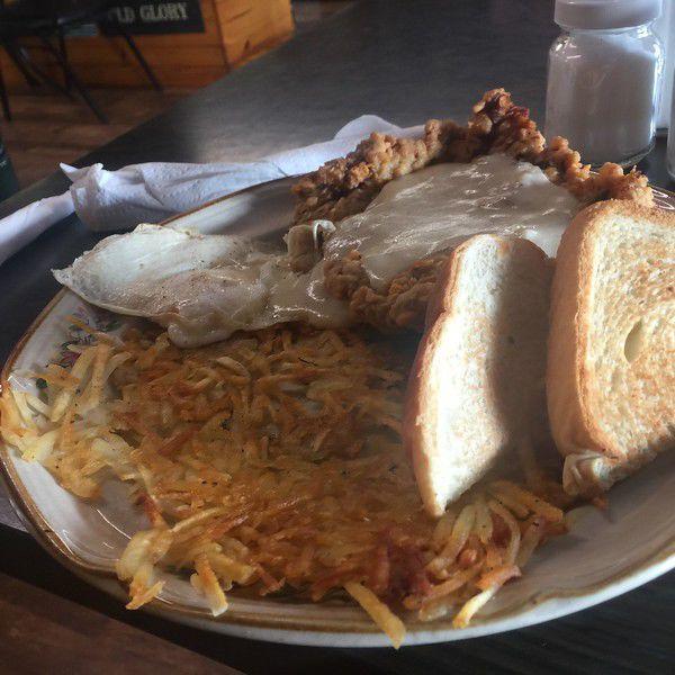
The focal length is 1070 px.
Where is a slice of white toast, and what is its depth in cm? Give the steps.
Pixel: (612, 342)
Edge pixels: (603, 488), (621, 203)
Span in pixels = sqrt((621 - 603)**2 + (488 - 203)**2) = 286 px
True span ~ 10.0 cm
Distance = focal length * true span / span in pixels = 1070 * 10.0 / 286 = 37.4 cm
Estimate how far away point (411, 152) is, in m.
0.50
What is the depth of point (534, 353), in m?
0.39
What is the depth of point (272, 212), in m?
0.56
